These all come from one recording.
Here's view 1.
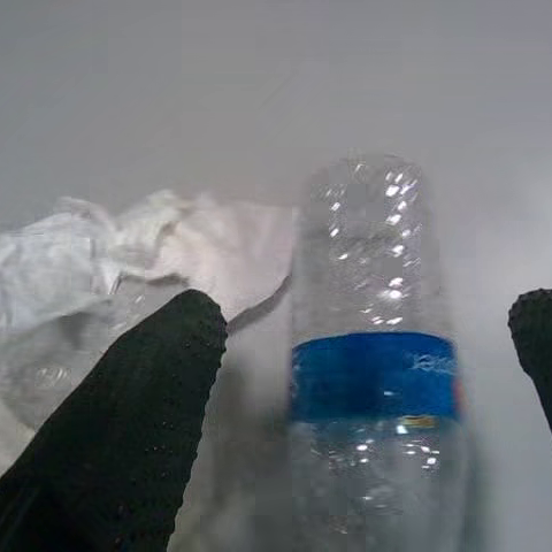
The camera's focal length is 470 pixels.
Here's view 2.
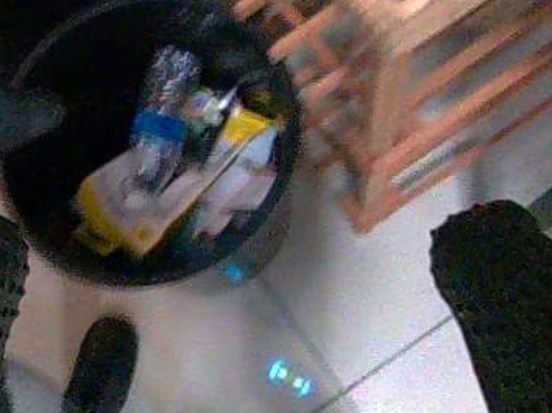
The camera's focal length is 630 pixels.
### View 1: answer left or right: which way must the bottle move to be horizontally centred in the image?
left

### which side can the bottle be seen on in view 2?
left

